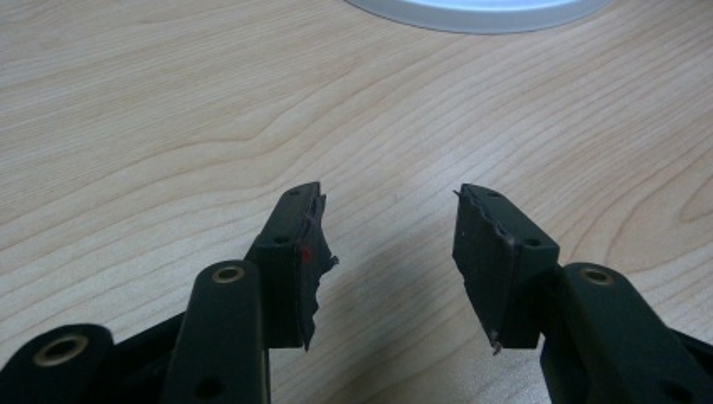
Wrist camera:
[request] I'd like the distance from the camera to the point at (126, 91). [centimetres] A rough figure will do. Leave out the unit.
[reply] 17
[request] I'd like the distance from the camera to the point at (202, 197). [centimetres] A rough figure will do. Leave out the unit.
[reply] 14
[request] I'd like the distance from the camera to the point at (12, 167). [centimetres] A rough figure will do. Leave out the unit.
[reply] 15
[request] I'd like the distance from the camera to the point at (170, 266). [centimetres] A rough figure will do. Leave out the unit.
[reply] 13
